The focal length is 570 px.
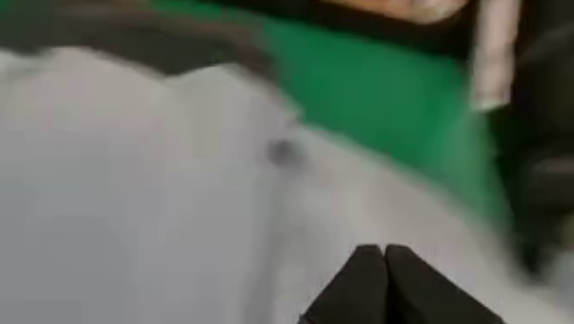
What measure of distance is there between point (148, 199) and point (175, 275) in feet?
0.134

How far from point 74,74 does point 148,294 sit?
14.6 centimetres

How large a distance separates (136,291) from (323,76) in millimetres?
385

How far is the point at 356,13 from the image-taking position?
66.9 cm

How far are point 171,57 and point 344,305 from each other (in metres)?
0.364

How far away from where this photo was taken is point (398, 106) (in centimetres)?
54.3

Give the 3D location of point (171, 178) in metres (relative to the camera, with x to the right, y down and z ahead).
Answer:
(-0.050, 0.007, 0.252)

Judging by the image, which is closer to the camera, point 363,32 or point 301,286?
point 301,286

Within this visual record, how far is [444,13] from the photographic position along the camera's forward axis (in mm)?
685

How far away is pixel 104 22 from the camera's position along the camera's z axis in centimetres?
42.7

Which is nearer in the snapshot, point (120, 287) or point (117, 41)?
point (120, 287)

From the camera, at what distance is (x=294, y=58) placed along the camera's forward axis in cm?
56.8

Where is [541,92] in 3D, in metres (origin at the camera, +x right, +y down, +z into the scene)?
(0.140, -0.038, 0.308)

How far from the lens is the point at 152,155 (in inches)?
10.26

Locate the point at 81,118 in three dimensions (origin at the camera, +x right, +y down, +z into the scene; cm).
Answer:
(-9.4, -2.0, 26.7)

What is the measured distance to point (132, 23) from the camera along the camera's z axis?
44.2 centimetres

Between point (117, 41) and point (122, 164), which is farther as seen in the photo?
point (117, 41)

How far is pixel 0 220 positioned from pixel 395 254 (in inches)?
6.27

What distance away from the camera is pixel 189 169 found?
0.856ft

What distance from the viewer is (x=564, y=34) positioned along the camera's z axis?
298 mm

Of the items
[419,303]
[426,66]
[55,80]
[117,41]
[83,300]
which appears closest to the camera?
[419,303]

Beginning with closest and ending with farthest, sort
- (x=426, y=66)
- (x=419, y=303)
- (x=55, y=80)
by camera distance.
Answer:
(x=419, y=303)
(x=55, y=80)
(x=426, y=66)

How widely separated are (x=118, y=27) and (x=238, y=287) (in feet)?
0.922
